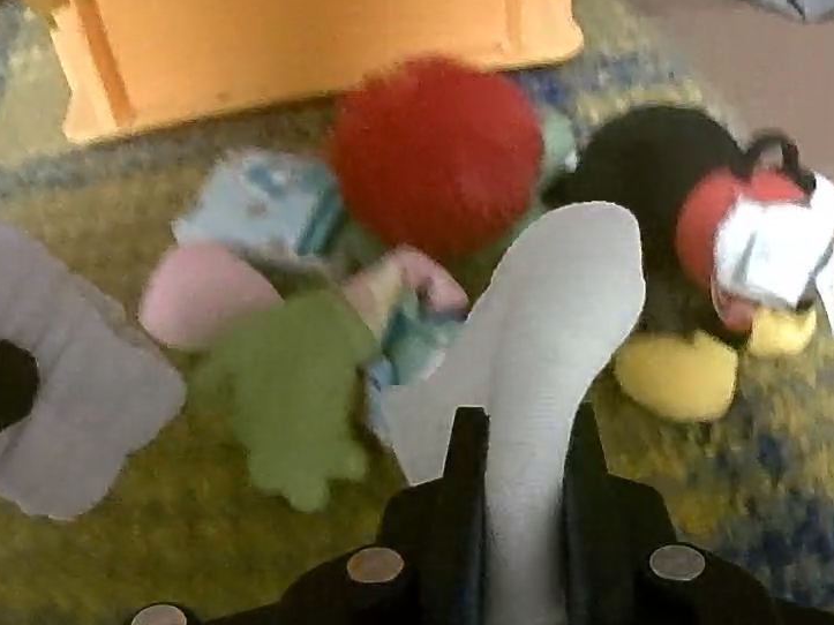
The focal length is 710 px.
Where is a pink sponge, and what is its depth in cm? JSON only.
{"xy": [198, 284], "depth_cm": 22.7}
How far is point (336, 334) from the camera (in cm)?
18.7
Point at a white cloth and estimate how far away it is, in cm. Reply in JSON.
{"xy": [109, 393], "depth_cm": 14.7}
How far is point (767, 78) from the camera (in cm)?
37.2
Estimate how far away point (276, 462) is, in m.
0.182
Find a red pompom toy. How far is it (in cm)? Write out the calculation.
Position in the image: (436, 149)
Edges: (333, 129), (535, 184)
Size in the image = sqrt((535 - 333)^2 + (184 - 129)^2) = 209 px
Physical size ≈ 7.4 cm
Distance = focal length * physical size / size in the image = 710 * 7.4 / 209 = 25.1 cm
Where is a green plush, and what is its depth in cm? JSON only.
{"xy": [282, 368], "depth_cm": 17.9}
